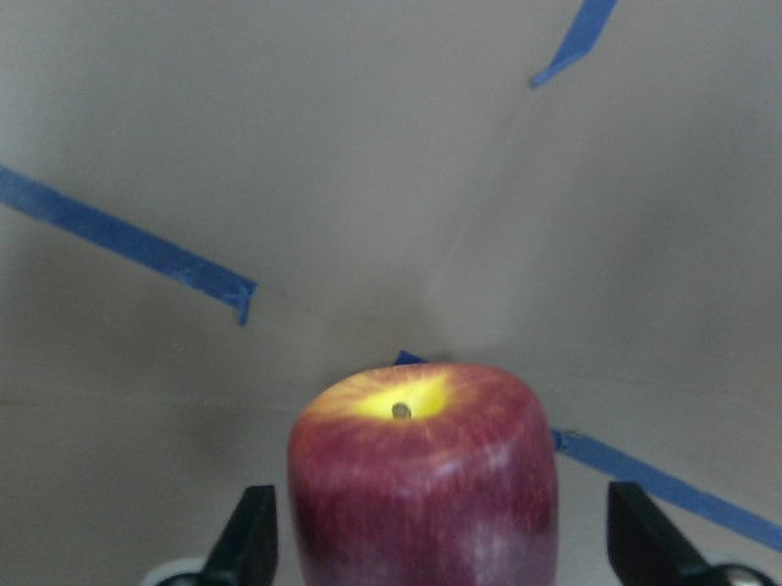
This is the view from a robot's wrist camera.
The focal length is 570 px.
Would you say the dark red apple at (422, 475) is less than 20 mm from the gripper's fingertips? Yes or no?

no

